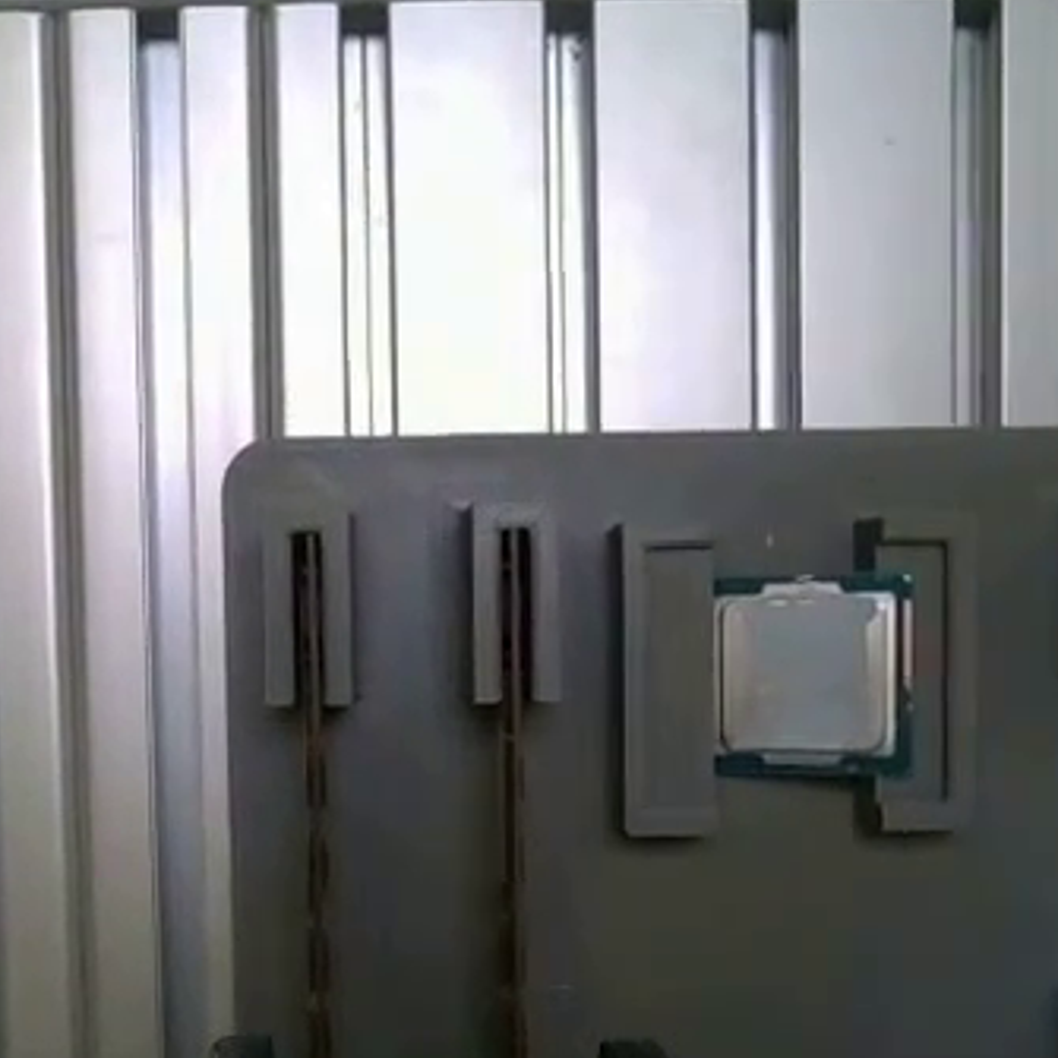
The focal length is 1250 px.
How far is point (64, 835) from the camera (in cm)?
24.5
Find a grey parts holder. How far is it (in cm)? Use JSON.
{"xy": [847, 958], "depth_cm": 23.7}
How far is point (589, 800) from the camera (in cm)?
23.5
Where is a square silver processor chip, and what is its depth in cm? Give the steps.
Position in the image: (813, 674)
Opposite edges: (716, 677), (906, 672)
Span in pixels = sqrt((906 - 716)**2 + (677 - 672)**2) = 190 px
Physical span ~ 3.3 cm
Depth = focal length * physical span / span in pixels = 1250 * 3.3 / 190 = 21.7 cm
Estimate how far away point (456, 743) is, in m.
0.235
